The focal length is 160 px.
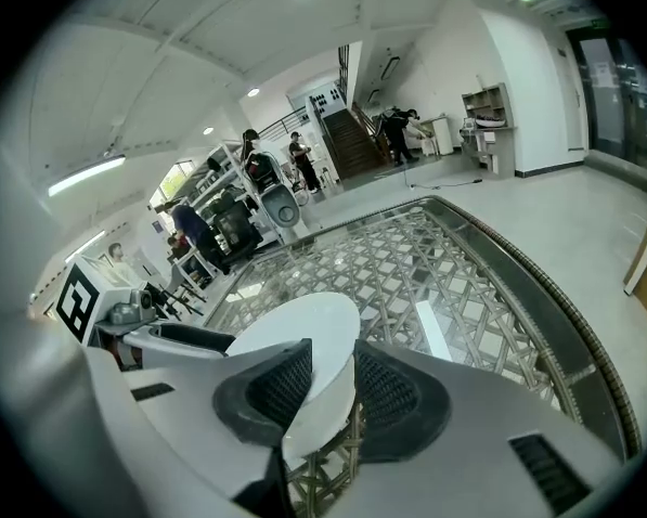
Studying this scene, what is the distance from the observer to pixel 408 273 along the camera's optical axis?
23.0 cm

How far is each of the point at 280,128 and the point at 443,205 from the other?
888.0 cm

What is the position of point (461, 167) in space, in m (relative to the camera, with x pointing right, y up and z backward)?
(2.351, 1.598, -2.051)

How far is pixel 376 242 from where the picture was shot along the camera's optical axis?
0.335 meters

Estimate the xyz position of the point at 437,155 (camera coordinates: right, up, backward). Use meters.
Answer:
(2.268, 2.108, -2.528)

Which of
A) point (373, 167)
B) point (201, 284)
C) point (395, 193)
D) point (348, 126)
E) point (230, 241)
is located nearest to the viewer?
point (230, 241)

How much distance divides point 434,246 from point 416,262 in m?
0.050

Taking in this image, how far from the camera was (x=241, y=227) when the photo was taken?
2.101 meters

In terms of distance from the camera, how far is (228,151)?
6.334 feet

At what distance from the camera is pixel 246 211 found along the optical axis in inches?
84.26

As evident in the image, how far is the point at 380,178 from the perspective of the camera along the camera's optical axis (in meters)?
2.587

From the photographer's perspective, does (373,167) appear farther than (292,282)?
Yes

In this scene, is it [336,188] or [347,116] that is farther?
[347,116]

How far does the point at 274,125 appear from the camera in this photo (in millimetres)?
6333

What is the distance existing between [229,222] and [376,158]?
4164 millimetres

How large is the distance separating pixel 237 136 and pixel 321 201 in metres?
1.853

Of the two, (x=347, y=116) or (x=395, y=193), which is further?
(x=347, y=116)

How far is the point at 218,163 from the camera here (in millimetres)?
2201

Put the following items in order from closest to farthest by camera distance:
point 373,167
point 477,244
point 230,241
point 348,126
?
point 477,244 → point 230,241 → point 373,167 → point 348,126

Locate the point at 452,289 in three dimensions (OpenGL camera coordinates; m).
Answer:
(0.163, -0.039, -0.170)

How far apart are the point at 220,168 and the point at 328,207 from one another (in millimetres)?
1921

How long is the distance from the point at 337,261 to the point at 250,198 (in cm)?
242.6

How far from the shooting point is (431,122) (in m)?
2.290
